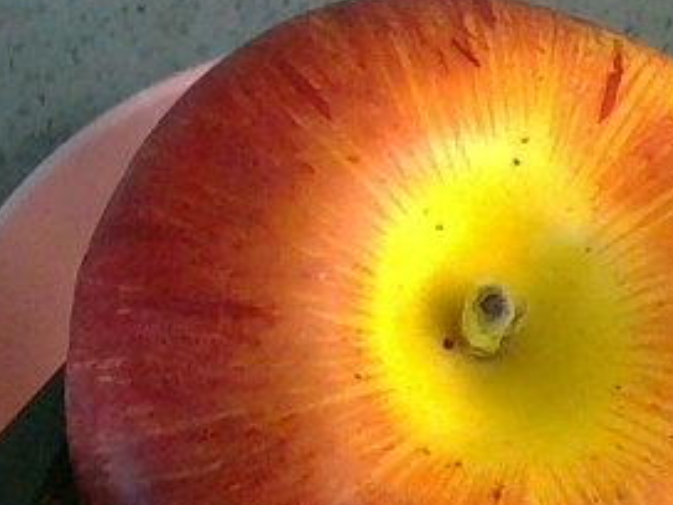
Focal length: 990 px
(1) Along the viewing direction, how far away is the apple at (461,362) (cm)? Reply in plain English. It may not be in the frame, in which case answer 'null'.
Solution: Approximately 7.7 cm.
(2) Tell me how far it is between the spot at (149,382) and the spot at (535,481). I need it in cm. Reply in plain English.
Solution: Just about 2.9 cm.
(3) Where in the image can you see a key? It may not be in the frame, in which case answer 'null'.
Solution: null
